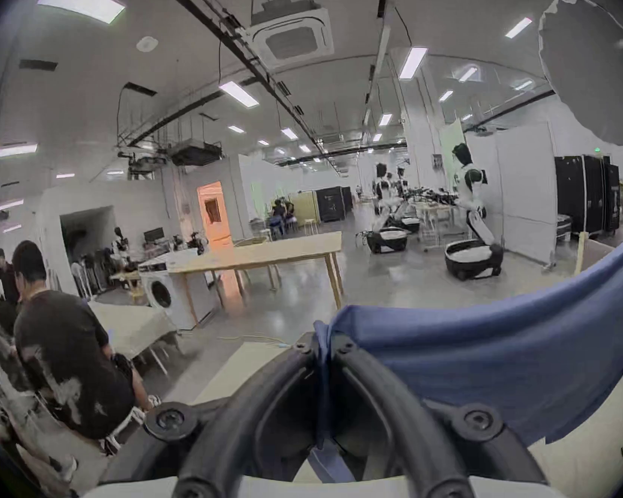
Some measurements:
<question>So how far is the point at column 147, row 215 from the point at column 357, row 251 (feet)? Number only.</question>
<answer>21.5</answer>
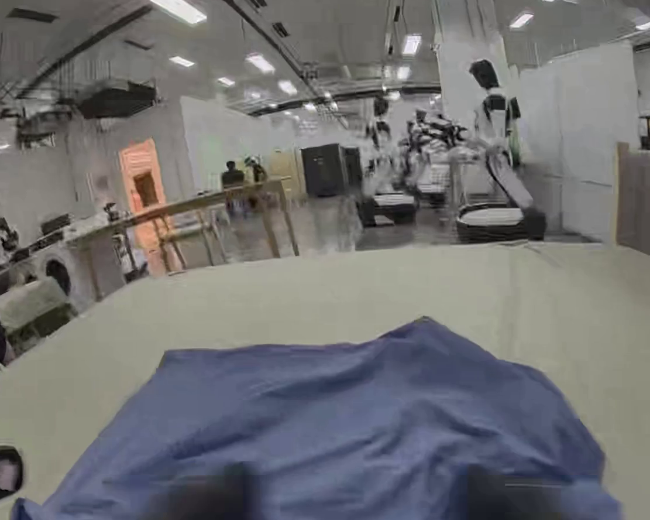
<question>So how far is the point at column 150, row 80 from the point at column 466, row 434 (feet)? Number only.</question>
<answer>27.8</answer>
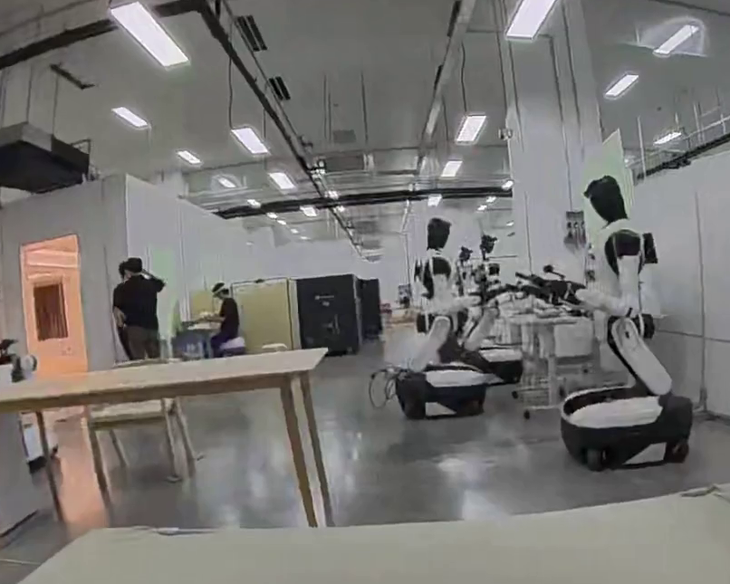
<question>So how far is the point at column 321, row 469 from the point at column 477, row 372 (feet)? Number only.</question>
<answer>5.9</answer>
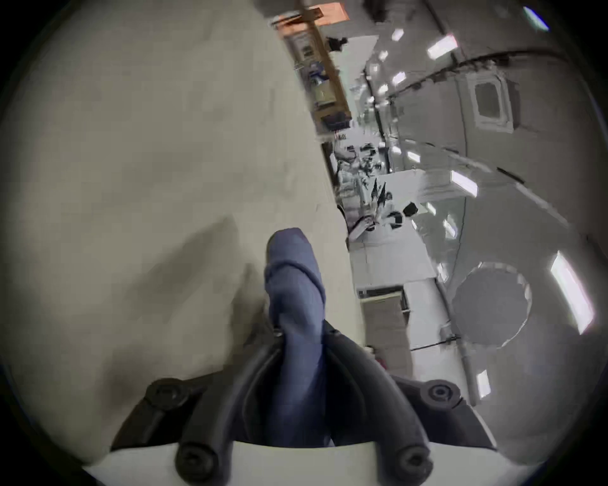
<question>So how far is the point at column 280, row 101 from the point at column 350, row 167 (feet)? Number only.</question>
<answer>15.7</answer>
